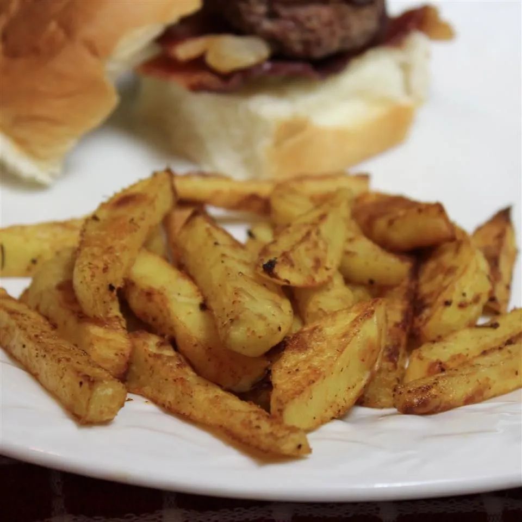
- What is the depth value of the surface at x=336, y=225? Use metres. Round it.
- 0.26 m.
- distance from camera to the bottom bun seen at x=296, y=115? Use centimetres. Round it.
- 34 cm.
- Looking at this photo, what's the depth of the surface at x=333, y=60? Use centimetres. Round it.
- 35 cm.
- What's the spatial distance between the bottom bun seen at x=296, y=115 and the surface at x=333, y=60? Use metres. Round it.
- 0.03 m.
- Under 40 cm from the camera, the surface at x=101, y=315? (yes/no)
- Yes.
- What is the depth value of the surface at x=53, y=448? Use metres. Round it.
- 0.21 m.
